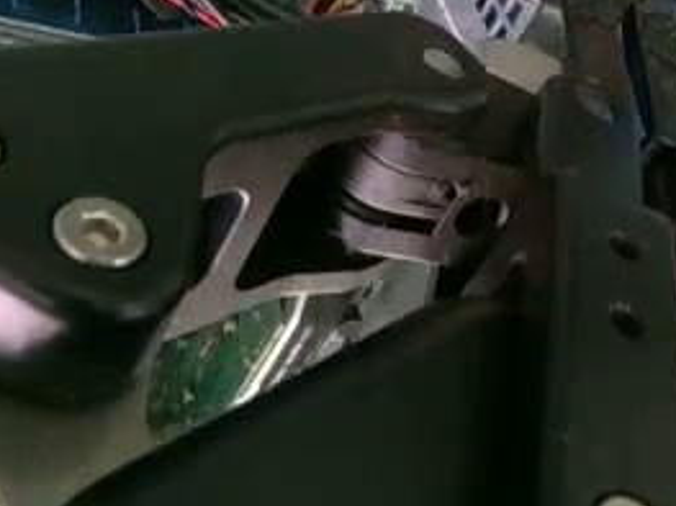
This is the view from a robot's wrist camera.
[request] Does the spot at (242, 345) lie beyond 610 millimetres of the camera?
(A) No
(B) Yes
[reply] A
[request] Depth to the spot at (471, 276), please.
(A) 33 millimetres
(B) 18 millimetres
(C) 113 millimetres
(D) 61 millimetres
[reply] C
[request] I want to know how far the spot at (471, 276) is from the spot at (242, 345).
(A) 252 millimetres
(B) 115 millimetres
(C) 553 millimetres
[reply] A
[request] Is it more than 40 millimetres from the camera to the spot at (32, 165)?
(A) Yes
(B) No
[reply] A
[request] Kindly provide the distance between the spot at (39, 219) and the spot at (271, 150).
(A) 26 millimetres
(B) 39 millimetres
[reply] A
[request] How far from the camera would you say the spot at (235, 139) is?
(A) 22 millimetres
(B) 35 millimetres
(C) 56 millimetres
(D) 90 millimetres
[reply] D
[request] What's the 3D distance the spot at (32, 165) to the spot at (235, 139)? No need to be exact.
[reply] 18 millimetres
